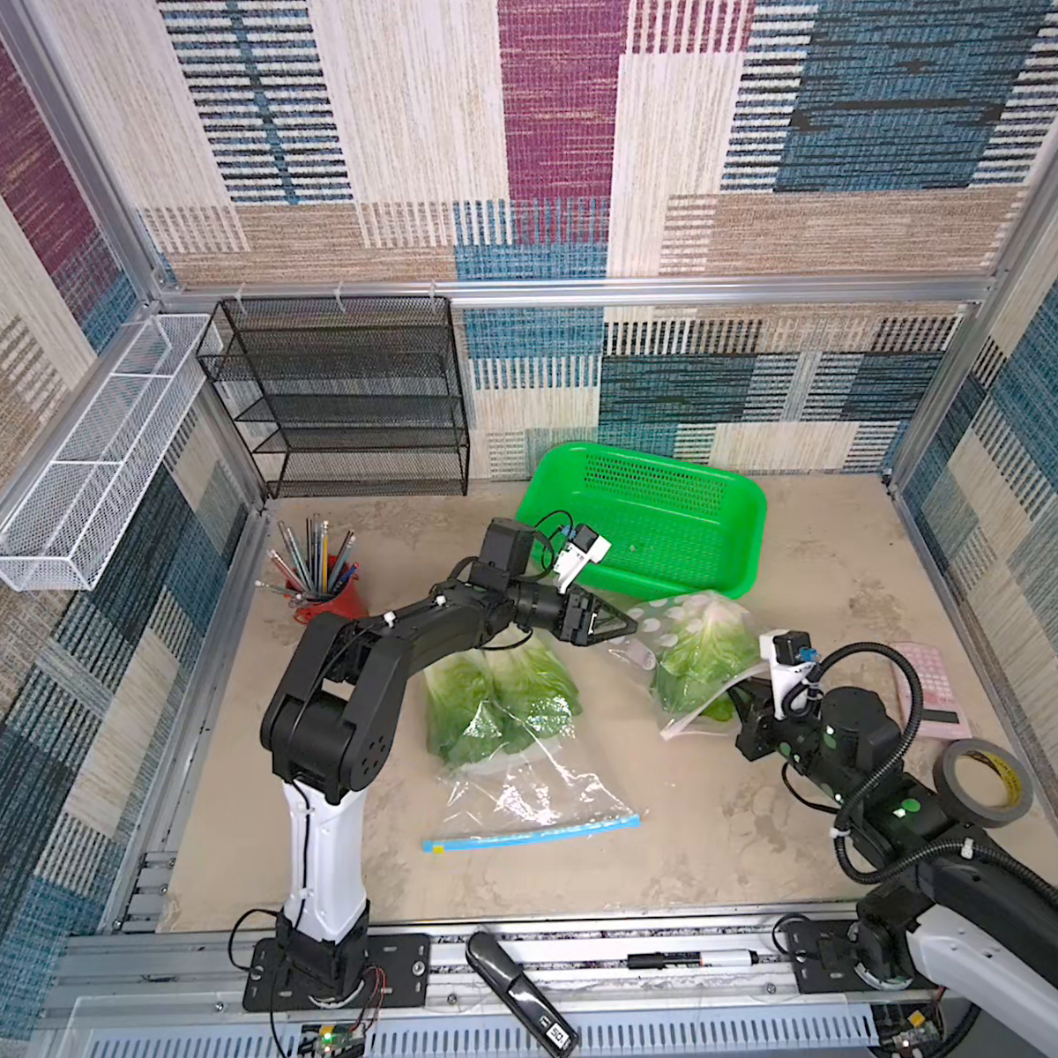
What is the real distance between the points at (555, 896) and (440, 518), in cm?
63.5
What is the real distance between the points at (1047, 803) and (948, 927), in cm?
42.2
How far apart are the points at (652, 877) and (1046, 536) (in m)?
0.688
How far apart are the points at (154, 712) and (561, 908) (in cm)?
62.5
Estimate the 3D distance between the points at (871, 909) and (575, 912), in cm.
33.0
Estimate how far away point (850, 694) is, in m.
0.649
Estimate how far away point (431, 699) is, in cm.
87.2
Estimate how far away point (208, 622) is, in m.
1.105
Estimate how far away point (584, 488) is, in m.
1.194
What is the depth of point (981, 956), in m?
0.588
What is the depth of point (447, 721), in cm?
84.6
